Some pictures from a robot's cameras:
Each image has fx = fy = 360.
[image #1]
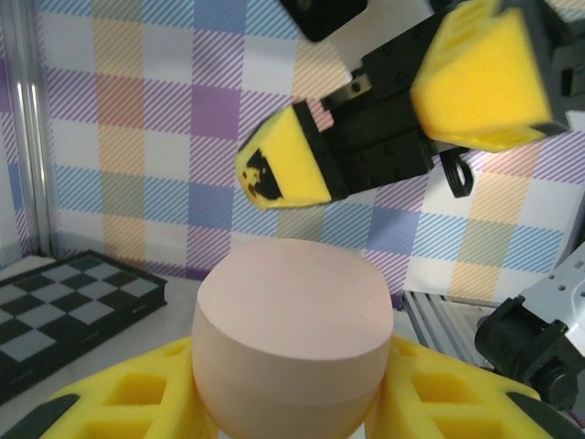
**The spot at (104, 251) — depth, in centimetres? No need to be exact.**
74 centimetres

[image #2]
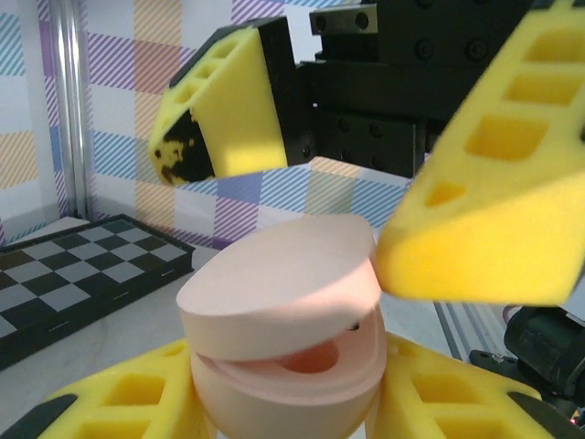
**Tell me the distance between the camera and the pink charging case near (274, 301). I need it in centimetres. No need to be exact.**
5 centimetres

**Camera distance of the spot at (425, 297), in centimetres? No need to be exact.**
6 centimetres

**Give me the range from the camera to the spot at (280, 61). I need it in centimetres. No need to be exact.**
14 centimetres

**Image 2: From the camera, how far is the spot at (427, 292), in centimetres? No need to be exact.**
6 centimetres

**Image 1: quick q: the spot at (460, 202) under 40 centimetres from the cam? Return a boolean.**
false

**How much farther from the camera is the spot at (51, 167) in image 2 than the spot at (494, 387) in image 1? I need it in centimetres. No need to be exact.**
62 centimetres

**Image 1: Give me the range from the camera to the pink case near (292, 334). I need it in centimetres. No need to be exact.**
6 centimetres

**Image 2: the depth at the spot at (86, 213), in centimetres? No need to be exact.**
76 centimetres

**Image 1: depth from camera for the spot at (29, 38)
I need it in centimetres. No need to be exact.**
61 centimetres

